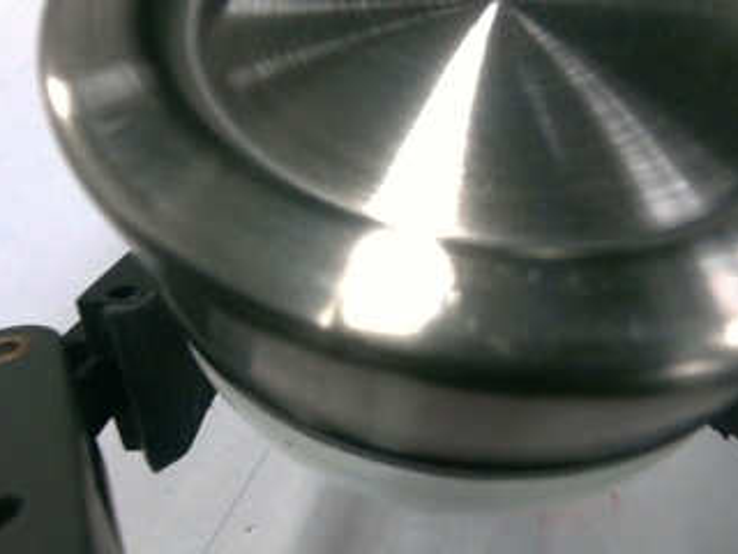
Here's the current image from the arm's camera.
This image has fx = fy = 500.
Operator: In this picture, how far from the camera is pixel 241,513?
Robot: 0.160 m
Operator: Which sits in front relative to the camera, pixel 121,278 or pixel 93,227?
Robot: pixel 121,278
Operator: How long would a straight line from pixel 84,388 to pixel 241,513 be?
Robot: 0.104 m
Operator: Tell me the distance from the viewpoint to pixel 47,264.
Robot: 0.208 m
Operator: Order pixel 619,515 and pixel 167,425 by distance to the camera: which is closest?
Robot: pixel 167,425
